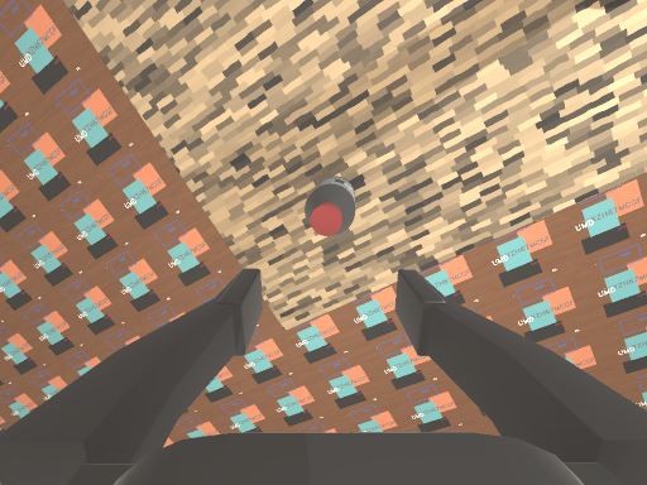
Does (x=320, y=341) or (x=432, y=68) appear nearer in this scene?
(x=432, y=68)

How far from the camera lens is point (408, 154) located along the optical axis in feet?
1.237

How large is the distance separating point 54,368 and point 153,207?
4.334ft

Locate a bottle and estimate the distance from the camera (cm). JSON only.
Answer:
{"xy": [329, 212], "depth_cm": 26.6}

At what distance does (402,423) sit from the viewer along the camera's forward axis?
162.2cm

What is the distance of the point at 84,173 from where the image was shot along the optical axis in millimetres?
1344

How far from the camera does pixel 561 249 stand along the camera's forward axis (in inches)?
48.47

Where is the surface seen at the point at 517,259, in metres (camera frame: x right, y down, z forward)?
(0.853, 0.075, 1.264)

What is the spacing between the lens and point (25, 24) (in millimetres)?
1167

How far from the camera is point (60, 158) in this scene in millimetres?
1332

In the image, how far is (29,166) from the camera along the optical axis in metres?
1.360

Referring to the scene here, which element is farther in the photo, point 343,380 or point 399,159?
point 343,380

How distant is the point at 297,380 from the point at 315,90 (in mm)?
1575

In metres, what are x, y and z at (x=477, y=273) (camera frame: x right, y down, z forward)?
(0.696, 0.140, 1.303)

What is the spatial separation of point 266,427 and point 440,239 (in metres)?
1.818

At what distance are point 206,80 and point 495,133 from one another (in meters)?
0.375

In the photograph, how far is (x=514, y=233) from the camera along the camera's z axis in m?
1.230

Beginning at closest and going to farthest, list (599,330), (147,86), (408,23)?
1. (408,23)
2. (147,86)
3. (599,330)
